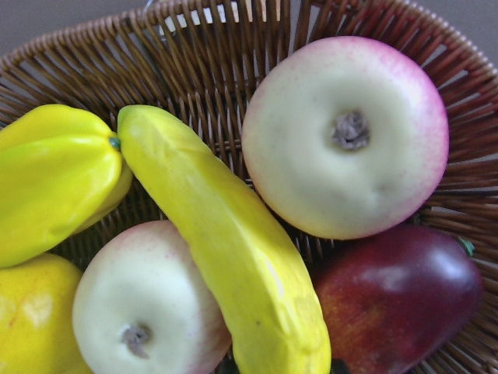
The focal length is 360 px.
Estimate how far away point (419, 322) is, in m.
0.145
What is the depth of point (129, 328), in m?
0.147
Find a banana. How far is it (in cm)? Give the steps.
Position in the image: (251, 266)
Endpoints: (194, 257), (271, 215)
Size in the image = √((271 - 194)² + (257 - 215)²) = 88 px
Actual size ≈ 3.6 cm
Depth = focal length · actual size / size in the image = 360 · 3.6 / 88 = 14.7 cm
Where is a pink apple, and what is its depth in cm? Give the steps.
Position in the image: (345, 130)
Endpoints: (266, 202), (426, 74)
Size in the image = √((426 - 266)² + (202 - 74)²) = 205 px
Actual size ≈ 7.6 cm
Depth = focal length · actual size / size in the image = 360 · 7.6 / 205 = 13.3 cm
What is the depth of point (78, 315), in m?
0.156
